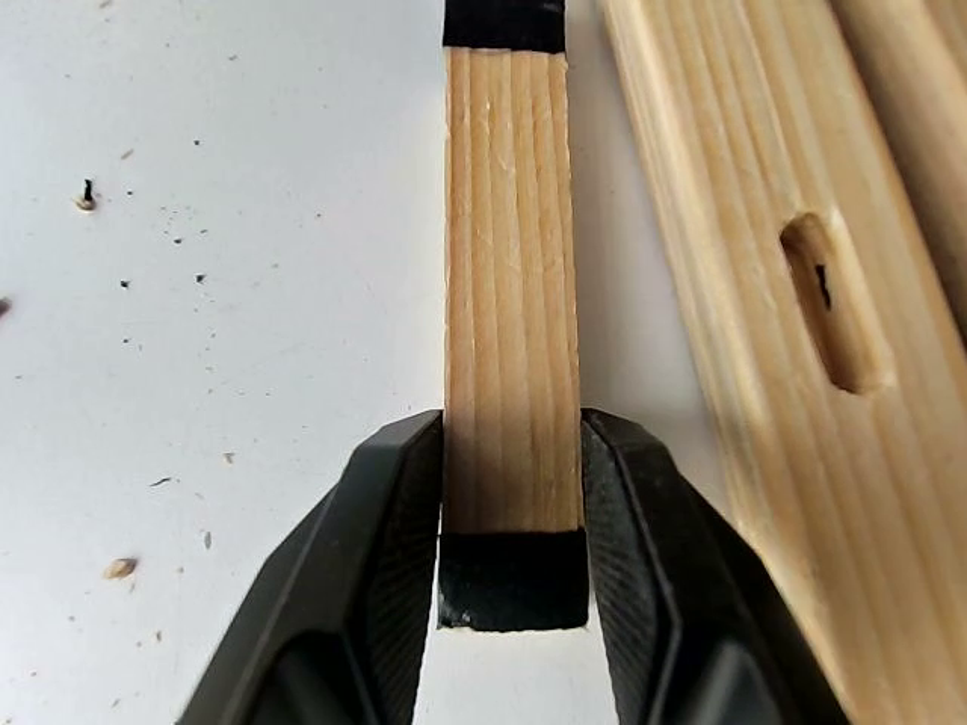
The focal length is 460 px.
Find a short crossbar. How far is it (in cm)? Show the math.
Position in the image: (511, 289)
Opposite edges: (446, 316), (574, 316)
Size in the image = 574 - 446 = 128 px
Actual size ≈ 2.7 cm
Depth = focal length × actual size / size in the image = 460 × 2.7 / 128 = 9.7 cm
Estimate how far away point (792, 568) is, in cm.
8.4
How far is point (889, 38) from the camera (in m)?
0.105
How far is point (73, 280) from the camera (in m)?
0.119
